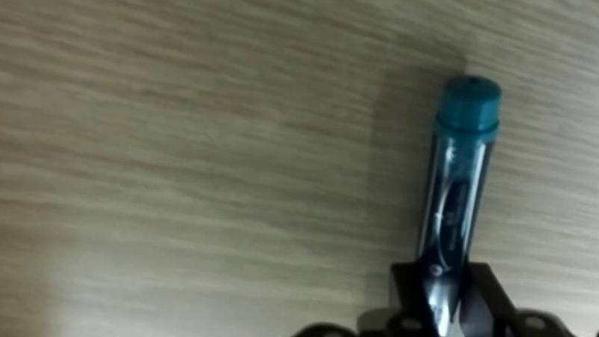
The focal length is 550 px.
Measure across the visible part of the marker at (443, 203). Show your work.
Actual size ≈ 1.4 cm
Edge pixels: (426, 200), (476, 211)
Apparent size = √((476 - 426)² + (211 - 200)²) = 51 px
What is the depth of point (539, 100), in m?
0.14
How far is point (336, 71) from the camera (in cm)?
12.9
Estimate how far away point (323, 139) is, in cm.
14.1
